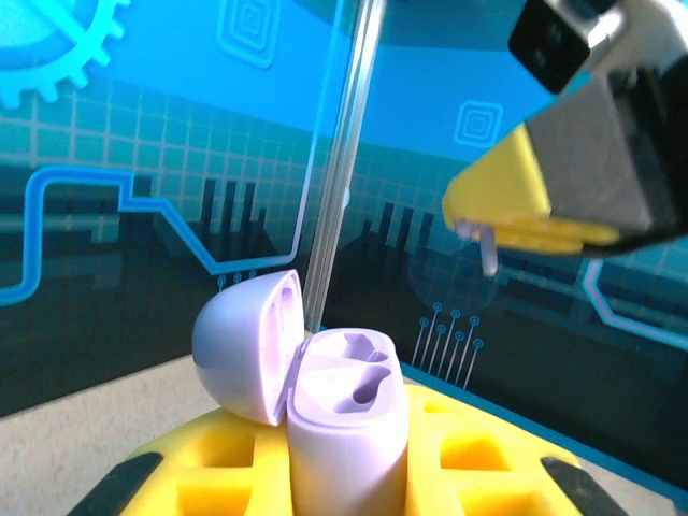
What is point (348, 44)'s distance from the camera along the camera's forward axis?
2.682ft

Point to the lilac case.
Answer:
(344,409)

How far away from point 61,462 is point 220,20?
0.58 m

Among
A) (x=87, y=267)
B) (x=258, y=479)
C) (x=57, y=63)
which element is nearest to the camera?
(x=258, y=479)

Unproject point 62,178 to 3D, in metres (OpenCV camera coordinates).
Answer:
(-0.316, -0.088, 0.466)

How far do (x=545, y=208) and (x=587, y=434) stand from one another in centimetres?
70.5

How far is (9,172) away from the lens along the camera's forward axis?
1.388 feet

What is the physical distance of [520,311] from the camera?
72.8cm

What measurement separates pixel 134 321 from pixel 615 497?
70.6 cm

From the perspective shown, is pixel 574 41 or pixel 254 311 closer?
pixel 254 311

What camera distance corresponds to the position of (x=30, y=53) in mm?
412

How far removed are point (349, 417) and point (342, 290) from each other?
85.9cm

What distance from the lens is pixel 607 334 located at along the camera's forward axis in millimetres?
661

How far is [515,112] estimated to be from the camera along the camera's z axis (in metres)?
0.70

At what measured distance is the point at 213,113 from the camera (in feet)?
2.00

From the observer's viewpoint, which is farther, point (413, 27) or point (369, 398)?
point (413, 27)

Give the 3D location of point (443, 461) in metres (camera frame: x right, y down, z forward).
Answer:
(0.017, 0.034, 0.069)

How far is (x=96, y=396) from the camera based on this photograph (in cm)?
55.0
